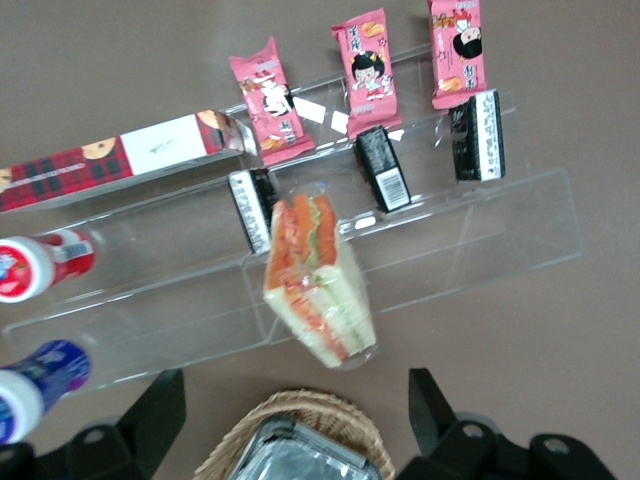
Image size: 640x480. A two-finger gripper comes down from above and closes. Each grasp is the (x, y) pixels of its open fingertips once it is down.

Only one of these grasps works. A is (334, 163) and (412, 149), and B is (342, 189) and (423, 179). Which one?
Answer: A

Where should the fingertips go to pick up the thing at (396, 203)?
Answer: [[342, 149], [418, 207]]

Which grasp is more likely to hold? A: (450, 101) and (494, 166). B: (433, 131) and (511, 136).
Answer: B

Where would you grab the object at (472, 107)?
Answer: [[459, 93], [490, 187]]

